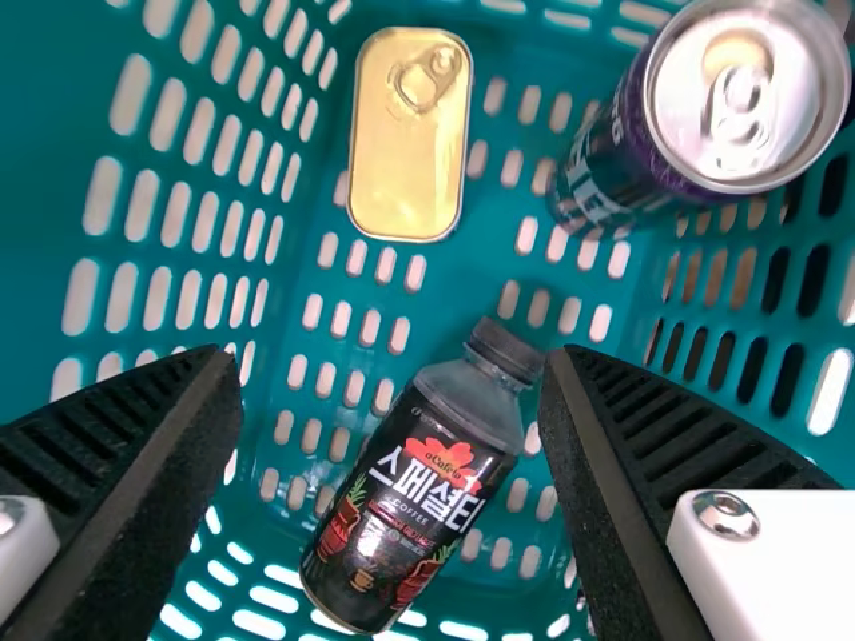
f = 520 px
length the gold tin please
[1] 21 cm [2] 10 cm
[2] 10 cm
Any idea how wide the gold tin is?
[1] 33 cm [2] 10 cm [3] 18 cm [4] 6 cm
[4] 6 cm
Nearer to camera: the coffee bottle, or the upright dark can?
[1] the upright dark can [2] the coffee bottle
[1] the upright dark can
